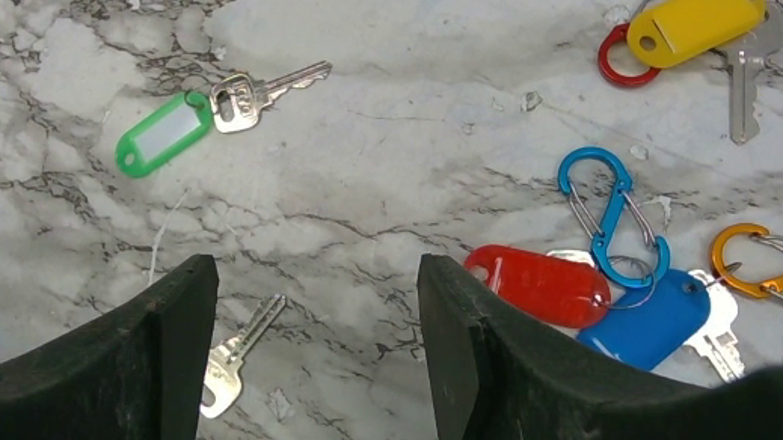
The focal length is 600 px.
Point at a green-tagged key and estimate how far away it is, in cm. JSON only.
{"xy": [184, 118], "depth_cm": 25.3}
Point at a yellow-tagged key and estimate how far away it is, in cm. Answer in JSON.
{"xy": [724, 8], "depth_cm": 20.1}
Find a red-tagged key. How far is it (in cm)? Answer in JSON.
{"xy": [560, 291], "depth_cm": 19.6}
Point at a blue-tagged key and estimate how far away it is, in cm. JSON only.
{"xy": [650, 321], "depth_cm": 18.8}
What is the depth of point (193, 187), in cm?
24.5
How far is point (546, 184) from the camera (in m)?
0.212
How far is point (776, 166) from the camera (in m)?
0.195
